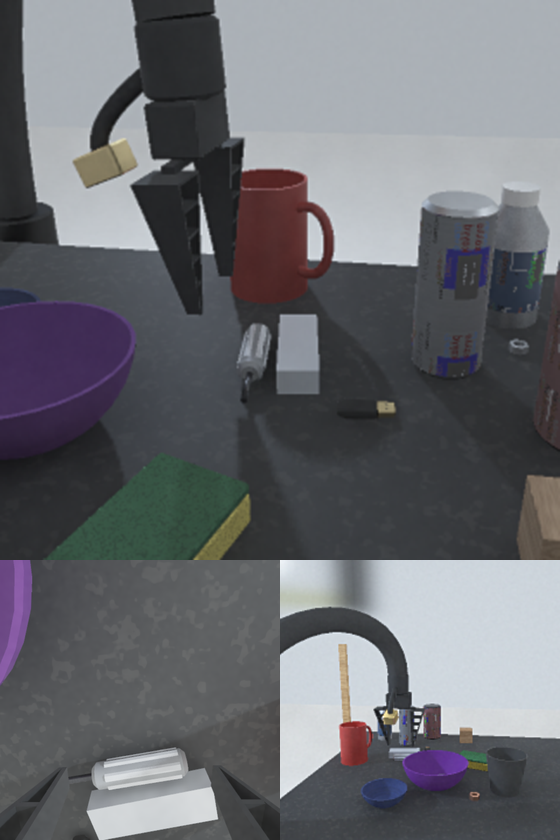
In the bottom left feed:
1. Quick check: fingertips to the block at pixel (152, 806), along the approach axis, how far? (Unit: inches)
1.6 in.
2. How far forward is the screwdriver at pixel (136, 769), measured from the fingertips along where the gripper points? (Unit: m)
0.041 m.
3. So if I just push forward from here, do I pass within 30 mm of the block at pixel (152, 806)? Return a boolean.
False
